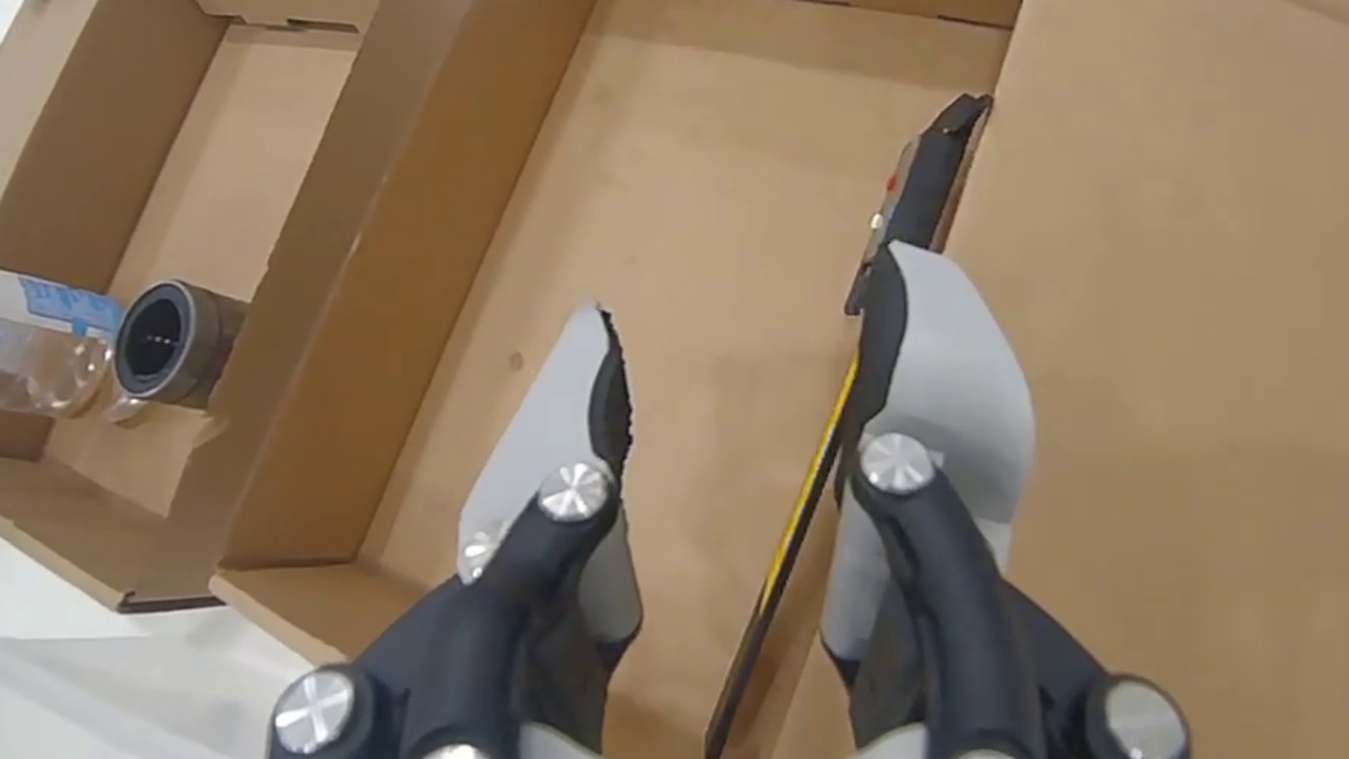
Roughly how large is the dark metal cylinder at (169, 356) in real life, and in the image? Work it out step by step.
Physical span ≈ 4.9 cm
Edges: (155, 401), (194, 284)
Span in the image = √((194 − 155)² + (401 − 284)²) = 123 px
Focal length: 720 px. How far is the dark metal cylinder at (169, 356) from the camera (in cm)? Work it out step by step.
Distance = focal length × physical span / span in the image = 720 × 4.9 / 123 = 28.7 cm
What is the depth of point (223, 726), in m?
0.227
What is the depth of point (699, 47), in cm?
32.9
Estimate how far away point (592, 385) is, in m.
0.104
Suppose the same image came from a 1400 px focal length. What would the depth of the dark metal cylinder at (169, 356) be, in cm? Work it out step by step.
Distance = focal length × physical span / span in the image = 1400 × 4.9 / 123 = 55.8 cm
